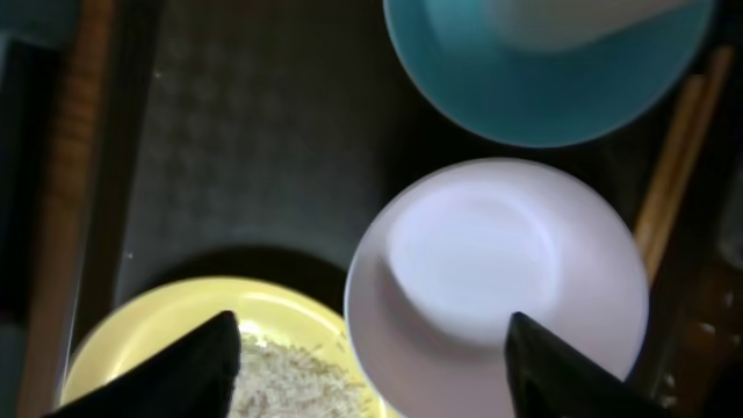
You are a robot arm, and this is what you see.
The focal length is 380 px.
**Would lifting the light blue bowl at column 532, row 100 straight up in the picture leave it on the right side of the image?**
yes

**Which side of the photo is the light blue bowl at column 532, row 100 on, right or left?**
right

